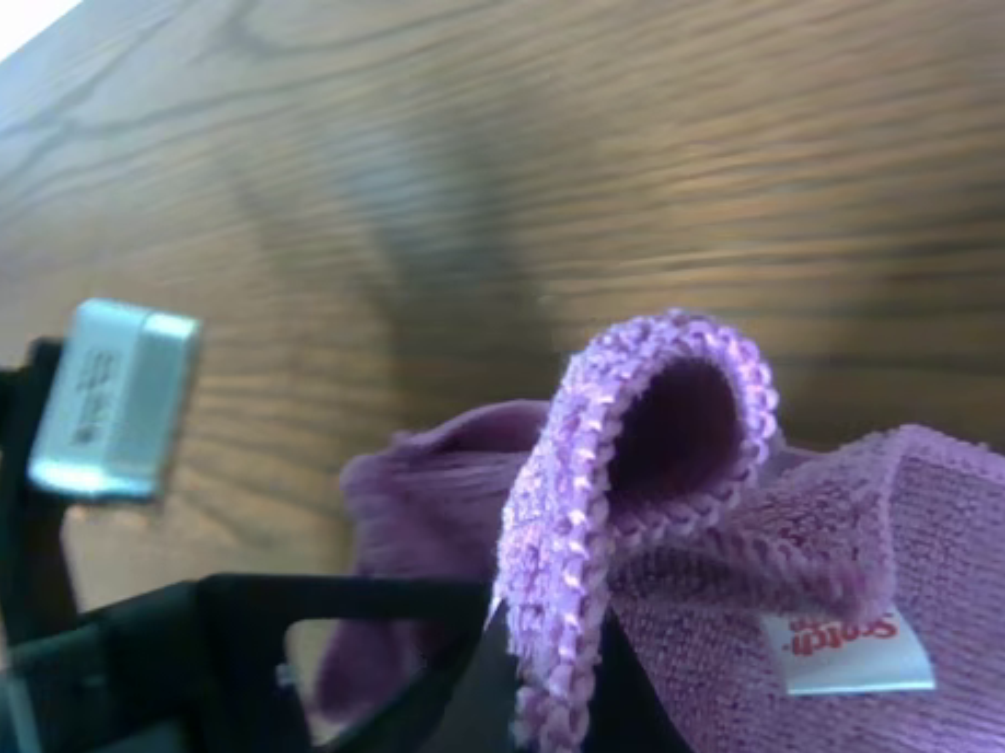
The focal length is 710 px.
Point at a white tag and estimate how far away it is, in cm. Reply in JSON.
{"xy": [839, 657], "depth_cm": 12.5}
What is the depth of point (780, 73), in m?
0.185
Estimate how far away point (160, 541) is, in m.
0.311
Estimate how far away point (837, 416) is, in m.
0.162
